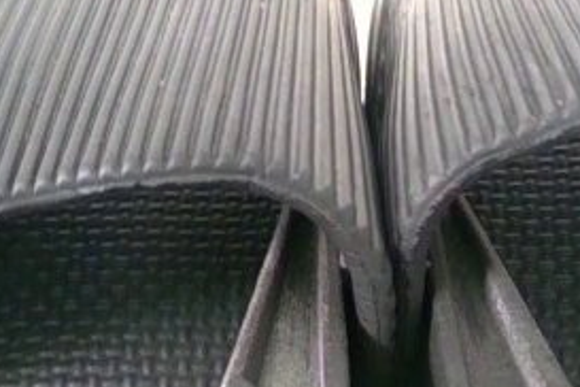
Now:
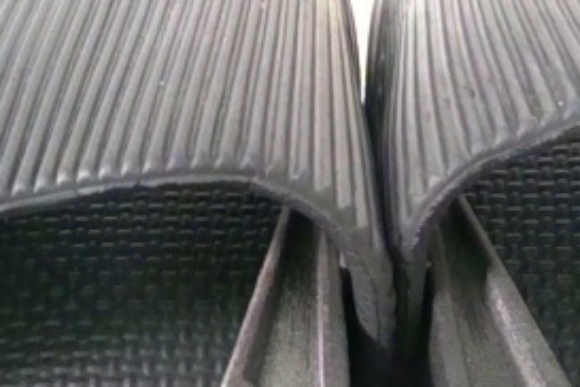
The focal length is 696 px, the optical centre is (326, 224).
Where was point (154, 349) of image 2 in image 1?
moved
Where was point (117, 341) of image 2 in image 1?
moved
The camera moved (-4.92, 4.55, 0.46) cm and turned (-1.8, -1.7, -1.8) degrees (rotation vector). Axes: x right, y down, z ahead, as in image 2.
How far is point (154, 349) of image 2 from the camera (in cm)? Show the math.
In image 1: it moved, so can't triangulate
Estimated depth: about 10.4 cm
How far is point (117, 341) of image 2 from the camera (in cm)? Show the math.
In image 1: it moved, so can't triangulate
Estimated depth: about 10.4 cm
